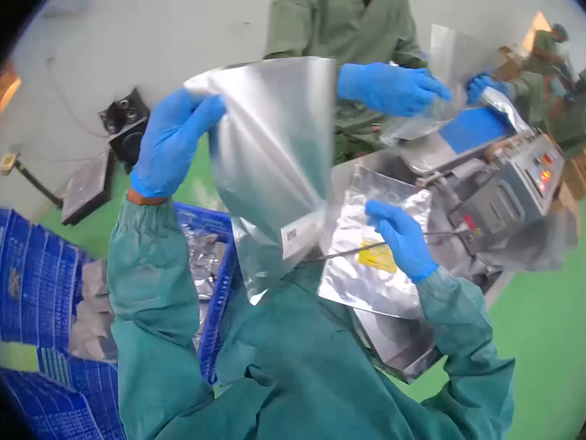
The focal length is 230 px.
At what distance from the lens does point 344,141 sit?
94.8cm

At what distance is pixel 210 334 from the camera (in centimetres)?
53.3

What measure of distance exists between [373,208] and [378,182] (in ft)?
0.714

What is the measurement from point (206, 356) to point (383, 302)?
50.5 centimetres

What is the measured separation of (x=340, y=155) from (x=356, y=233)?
623mm

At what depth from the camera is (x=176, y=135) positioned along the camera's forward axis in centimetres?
16.0

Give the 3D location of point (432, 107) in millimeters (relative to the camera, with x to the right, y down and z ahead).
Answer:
(224, -186, 283)

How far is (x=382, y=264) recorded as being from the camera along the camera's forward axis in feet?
1.557

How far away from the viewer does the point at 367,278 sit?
455mm

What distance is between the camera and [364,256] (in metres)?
0.481

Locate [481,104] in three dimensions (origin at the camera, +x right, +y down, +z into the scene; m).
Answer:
(0.662, -0.423, 0.509)

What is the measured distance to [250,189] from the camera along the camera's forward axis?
0.246 meters

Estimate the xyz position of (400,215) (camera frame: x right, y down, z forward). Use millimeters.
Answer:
(169, -8, 328)

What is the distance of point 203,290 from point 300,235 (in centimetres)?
55.4

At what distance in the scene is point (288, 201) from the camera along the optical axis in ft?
0.859

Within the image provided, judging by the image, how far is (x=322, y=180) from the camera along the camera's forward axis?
0.911 feet
